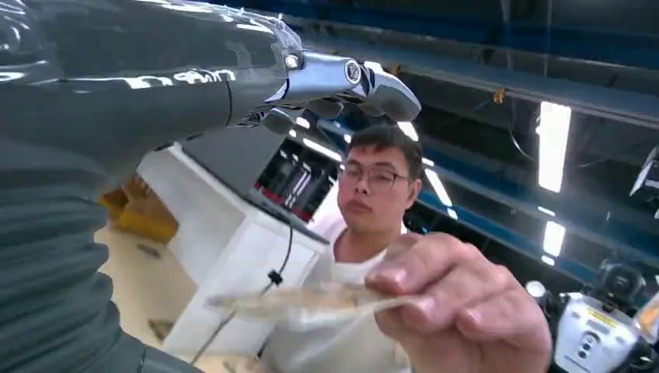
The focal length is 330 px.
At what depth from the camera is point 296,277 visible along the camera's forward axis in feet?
2.135

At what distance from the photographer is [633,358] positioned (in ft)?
4.799
